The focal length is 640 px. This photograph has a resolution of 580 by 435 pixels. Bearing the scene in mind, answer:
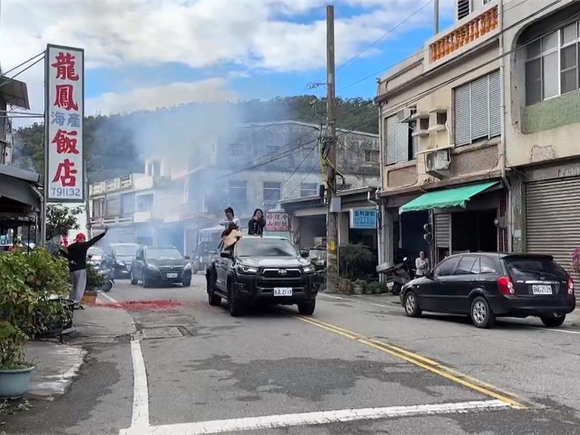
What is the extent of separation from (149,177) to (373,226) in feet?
92.0

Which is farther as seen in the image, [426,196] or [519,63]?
[426,196]

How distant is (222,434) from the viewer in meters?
5.11

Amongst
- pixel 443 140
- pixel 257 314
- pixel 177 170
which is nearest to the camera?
pixel 257 314

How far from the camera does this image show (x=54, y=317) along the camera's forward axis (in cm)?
734

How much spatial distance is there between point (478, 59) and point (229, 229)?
9064 millimetres

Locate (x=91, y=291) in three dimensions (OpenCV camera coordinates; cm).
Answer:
(-509, 190, 1613)

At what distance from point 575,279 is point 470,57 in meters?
7.25

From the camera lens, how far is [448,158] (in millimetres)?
19738

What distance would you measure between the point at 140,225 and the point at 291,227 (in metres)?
22.0

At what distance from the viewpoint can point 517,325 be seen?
1211 cm

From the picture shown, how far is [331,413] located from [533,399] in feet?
6.59

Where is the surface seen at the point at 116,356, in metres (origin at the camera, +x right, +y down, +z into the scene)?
(-2.45, 1.96, 8.92)

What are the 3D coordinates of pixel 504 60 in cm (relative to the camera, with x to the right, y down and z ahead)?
(576, -422, 1726)

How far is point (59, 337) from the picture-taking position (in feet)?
32.9

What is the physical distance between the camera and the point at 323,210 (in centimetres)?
3022

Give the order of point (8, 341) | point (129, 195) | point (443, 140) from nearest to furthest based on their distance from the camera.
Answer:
point (8, 341), point (443, 140), point (129, 195)

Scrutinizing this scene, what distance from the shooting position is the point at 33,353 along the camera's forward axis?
8.59 metres

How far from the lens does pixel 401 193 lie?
896 inches

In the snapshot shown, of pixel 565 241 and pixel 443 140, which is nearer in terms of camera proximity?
pixel 565 241

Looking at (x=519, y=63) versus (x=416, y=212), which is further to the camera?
(x=416, y=212)

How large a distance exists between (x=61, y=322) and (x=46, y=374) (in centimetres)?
267

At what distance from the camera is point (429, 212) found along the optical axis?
2205 cm
